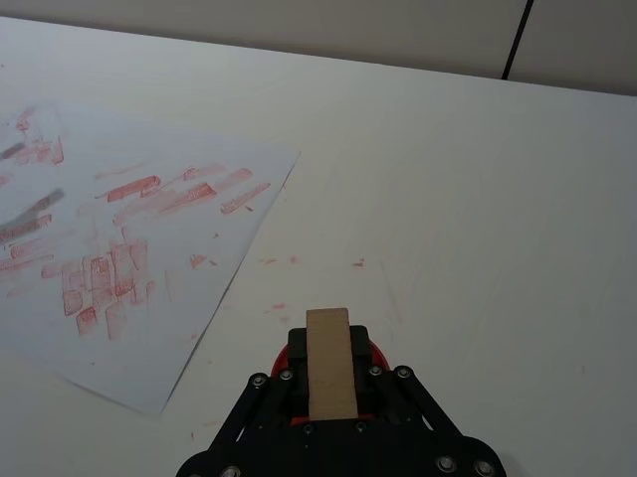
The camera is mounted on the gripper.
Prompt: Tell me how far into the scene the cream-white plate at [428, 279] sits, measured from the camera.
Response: I don't see a cream-white plate.

Prompt: From the camera, how far is the paper at [200, 288]?
Response: 0.265 m.

